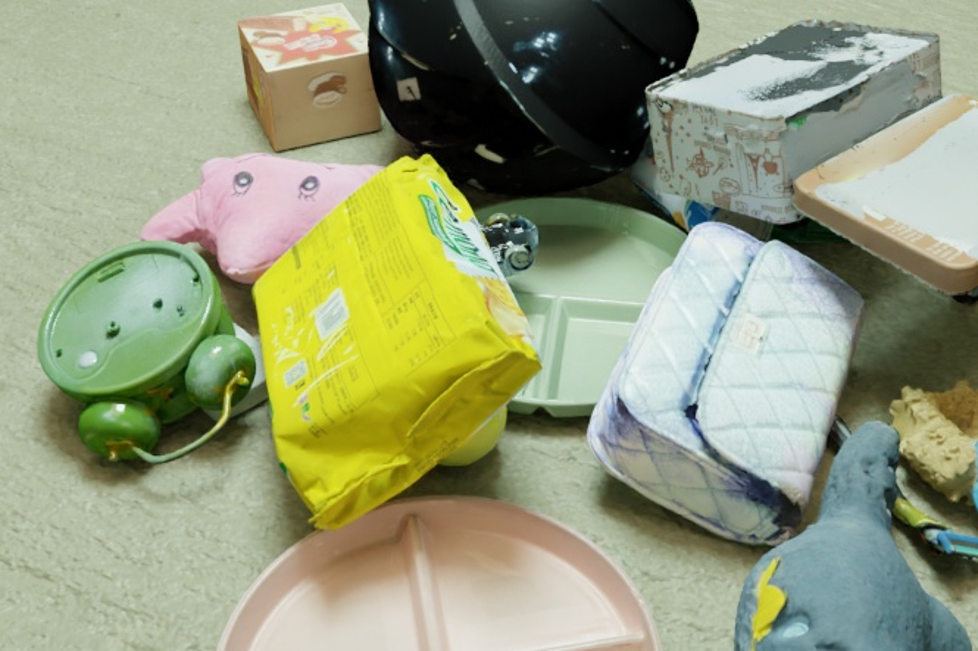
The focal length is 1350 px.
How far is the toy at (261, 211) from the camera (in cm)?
95.8
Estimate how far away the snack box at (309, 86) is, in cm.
112.3
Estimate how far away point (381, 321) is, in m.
0.767
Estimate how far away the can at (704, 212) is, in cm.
100.3
